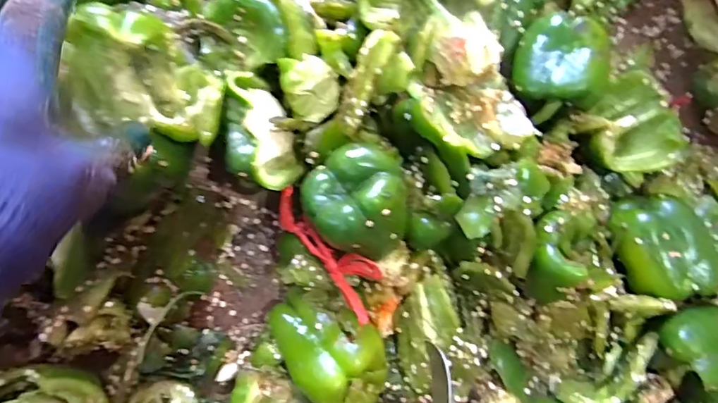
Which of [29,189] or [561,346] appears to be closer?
[29,189]

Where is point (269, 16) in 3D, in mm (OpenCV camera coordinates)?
(-58, -121, 321)

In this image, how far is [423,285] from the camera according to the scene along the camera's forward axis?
0.37 m

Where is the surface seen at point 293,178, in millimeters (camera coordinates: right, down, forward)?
(-44, -15, 329)

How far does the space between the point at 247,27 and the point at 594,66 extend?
0.26 meters

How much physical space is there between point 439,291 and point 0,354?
31.2cm

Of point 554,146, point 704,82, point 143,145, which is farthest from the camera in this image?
point 704,82

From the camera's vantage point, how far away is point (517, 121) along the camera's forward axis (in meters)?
0.36

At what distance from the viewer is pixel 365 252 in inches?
12.75

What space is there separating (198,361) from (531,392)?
268 millimetres

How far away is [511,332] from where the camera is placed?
40.5cm

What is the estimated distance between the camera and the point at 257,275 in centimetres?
38.9

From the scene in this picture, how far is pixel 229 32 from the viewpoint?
32.2 centimetres

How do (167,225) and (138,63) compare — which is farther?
(167,225)

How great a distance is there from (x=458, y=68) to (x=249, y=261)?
0.21m

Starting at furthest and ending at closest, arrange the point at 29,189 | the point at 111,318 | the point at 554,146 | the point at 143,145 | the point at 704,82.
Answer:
1. the point at 704,82
2. the point at 554,146
3. the point at 111,318
4. the point at 143,145
5. the point at 29,189

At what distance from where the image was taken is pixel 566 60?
372 millimetres

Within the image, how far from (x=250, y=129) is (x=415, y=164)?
12.6cm

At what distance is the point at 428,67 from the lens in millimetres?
362

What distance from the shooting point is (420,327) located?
37.4 cm

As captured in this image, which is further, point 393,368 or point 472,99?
point 393,368

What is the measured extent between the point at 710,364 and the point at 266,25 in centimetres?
40.3

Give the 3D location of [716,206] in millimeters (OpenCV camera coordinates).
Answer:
(312, 4, 426)
